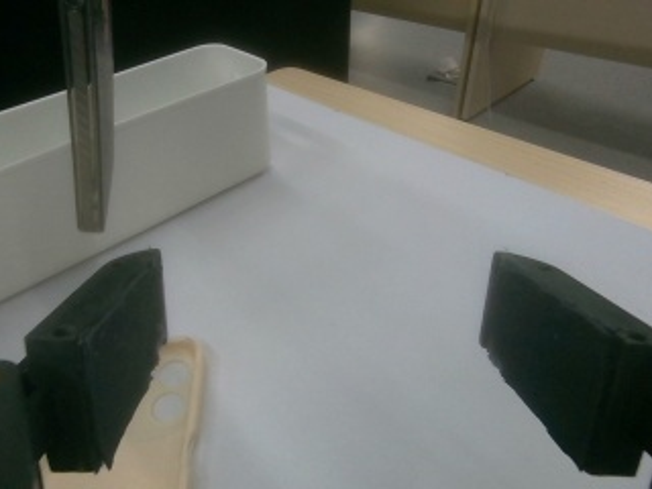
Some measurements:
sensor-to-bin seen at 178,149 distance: 32 cm
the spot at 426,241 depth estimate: 33 cm
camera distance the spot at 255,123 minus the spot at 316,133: -9 cm
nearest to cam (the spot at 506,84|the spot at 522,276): the spot at 522,276
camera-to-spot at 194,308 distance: 29 cm
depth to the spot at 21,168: 26 cm
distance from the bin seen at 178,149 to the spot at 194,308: 12 cm
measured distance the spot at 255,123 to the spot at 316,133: 11 cm
